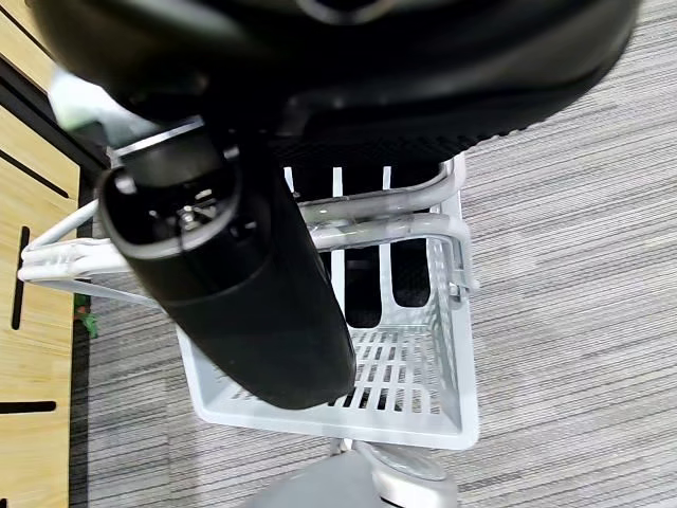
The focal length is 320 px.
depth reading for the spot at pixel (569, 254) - 646mm
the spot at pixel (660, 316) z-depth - 579mm
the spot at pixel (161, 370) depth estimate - 683mm
